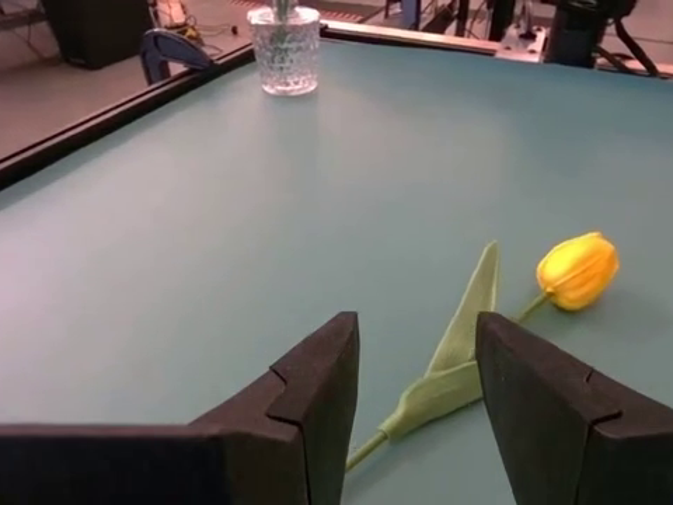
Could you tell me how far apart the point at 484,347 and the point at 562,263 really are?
Somewhere around 158 mm.
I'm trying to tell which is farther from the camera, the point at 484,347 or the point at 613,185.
I'd go with the point at 613,185.
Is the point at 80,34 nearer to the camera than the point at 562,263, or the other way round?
The point at 562,263, by the look of it.
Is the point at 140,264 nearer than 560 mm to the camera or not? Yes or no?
Yes
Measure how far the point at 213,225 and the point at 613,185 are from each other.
My estimate is 296 mm.
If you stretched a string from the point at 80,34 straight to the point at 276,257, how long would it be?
Approximately 3655 mm.
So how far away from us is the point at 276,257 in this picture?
Depth: 280 mm.
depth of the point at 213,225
Roughly 308 mm from the viewpoint.
